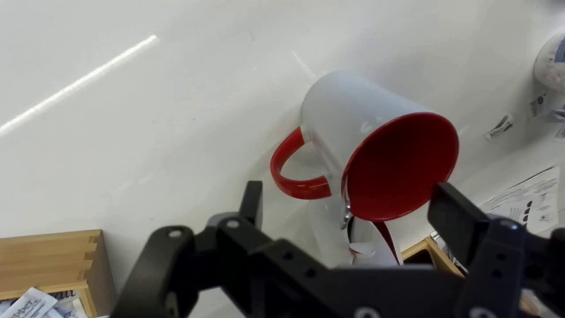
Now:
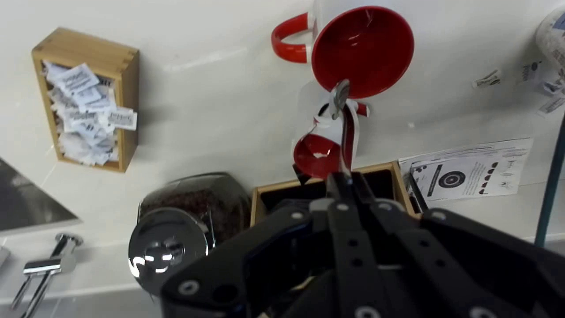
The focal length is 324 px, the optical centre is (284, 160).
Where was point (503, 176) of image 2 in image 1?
[540, 210]
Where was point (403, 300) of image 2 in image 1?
on the gripper
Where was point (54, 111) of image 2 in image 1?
out of view
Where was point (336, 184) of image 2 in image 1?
on the gripper
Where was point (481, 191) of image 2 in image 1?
hidden
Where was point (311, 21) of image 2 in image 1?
[307, 134]
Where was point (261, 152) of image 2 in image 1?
hidden
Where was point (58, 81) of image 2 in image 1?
out of view
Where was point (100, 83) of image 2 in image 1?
[60, 299]
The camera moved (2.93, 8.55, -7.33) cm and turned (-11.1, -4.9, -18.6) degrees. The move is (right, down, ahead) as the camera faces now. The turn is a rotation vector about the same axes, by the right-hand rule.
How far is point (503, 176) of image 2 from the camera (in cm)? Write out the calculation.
Same point in image 1: (540, 210)
Lens distortion: small
With the camera's turn undone = (540, 210) rotated by (11.1, 4.9, 18.6) degrees = (556, 235)
Disparity in y = 235 - 176 = 59 px
Pixels from centre = 235 - 160 = 75 px
Depth = (focal length × move down - pixels from centre × move ahead) / disparity = (324 × 8.55 - 75 × (-7.33)) / 59 = (2770.2 - (-549.75)) / 59 = 3319.95 / 59 = 56.3 cm
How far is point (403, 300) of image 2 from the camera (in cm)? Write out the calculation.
Same point in image 1: it moves with the camera, so can't triangulate
Depth by eye ≈ 8.3 cm
